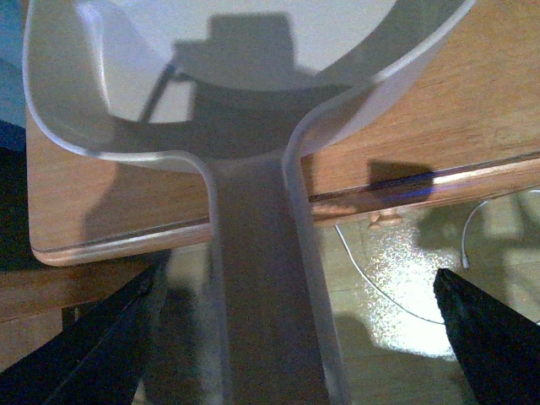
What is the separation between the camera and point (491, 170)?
0.152 m

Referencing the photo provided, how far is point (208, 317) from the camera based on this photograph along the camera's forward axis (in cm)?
71.0

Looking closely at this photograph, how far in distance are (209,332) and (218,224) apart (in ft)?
2.194

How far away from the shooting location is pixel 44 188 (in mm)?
202

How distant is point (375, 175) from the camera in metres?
0.161

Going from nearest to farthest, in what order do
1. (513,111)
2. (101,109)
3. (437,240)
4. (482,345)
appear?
(482,345) < (513,111) < (101,109) < (437,240)

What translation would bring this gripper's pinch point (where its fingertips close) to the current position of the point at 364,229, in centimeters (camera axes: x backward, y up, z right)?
(-55.2, -2.3, 17.5)

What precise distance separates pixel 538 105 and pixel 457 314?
11.7 centimetres

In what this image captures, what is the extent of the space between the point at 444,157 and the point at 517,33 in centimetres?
6.6

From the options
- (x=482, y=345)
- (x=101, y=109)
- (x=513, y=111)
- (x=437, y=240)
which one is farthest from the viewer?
(x=437, y=240)

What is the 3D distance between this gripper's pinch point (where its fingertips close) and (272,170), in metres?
0.034

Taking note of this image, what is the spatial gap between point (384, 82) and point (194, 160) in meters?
0.066

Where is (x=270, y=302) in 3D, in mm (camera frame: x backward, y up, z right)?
(-92, -26, 0)

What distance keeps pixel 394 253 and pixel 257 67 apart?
21.29 inches

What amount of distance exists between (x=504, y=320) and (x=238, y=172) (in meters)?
0.080

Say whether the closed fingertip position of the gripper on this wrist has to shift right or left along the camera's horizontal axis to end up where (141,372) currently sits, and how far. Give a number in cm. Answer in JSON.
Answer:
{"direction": "left", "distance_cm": 4.4}

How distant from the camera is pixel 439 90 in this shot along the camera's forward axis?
0.521 ft

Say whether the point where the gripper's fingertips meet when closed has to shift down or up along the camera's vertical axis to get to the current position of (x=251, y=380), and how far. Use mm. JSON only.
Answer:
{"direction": "down", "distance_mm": 23}

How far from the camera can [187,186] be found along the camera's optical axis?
18.1 centimetres

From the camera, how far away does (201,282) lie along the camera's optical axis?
0.724 metres

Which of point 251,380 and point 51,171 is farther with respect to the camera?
point 51,171

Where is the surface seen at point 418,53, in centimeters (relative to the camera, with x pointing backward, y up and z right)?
(-10.3, 4.7, 4.6)

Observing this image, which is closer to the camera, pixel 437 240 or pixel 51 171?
pixel 51 171

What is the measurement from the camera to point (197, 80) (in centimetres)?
19.0

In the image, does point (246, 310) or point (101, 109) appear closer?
point (246, 310)

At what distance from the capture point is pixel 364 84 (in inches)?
4.15

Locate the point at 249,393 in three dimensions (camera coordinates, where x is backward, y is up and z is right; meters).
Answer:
(-0.084, -0.047, -0.005)
